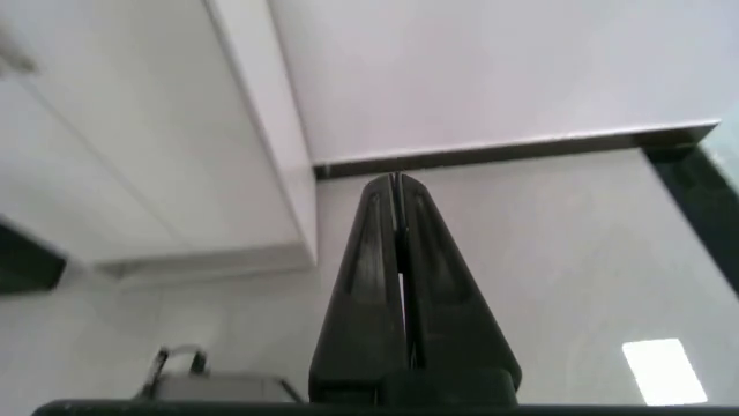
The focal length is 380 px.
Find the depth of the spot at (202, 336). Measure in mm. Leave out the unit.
1079

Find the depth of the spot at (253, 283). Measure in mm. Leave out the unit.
1142

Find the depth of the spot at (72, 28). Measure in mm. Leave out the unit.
483

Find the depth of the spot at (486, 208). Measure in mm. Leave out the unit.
1174

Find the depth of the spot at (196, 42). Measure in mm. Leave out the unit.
523

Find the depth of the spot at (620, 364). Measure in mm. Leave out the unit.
935

